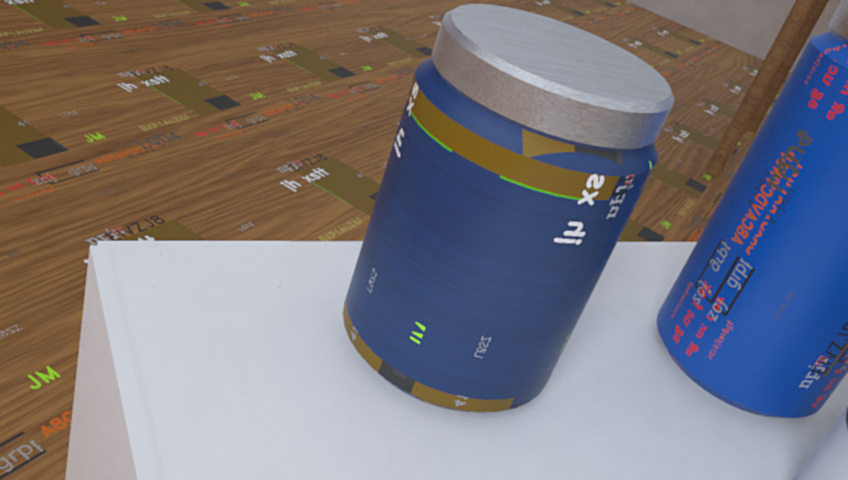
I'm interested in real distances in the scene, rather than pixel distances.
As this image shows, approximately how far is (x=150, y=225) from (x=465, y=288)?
0.67 m

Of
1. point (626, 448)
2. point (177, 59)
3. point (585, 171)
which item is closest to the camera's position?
point (585, 171)

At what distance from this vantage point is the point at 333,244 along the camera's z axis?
13.23 inches

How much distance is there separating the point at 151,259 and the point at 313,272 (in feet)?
0.20

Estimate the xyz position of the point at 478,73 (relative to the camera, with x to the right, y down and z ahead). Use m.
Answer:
(0.015, -0.045, 0.220)

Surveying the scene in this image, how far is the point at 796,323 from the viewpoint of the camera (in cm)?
29.5

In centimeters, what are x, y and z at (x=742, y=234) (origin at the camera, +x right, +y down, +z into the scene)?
(11.8, -0.2, 30.2)

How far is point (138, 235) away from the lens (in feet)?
2.68

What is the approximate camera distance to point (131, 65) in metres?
1.14

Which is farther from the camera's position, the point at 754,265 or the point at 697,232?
the point at 697,232

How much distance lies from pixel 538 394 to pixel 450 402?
3.7 centimetres

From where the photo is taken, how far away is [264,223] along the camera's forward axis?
90.5 centimetres

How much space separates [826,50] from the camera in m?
0.28

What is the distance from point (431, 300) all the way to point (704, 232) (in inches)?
5.52

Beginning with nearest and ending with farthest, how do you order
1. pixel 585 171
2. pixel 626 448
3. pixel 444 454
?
pixel 585 171 < pixel 444 454 < pixel 626 448

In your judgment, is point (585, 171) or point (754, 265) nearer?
point (585, 171)

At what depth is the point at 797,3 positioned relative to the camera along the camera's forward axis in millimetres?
1333

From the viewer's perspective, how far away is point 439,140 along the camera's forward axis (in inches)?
9.05

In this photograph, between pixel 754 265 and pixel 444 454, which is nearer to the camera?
pixel 444 454

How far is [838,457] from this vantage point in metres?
0.26

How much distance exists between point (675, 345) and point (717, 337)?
2.1 cm

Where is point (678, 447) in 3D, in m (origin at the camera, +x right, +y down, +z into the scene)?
(0.091, 0.074, 0.291)

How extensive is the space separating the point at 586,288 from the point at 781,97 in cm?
11.2
